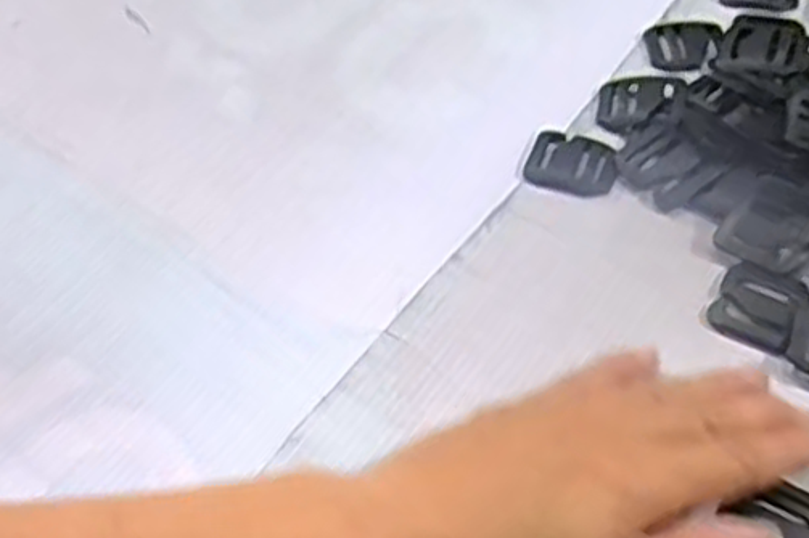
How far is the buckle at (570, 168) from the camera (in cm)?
39.7
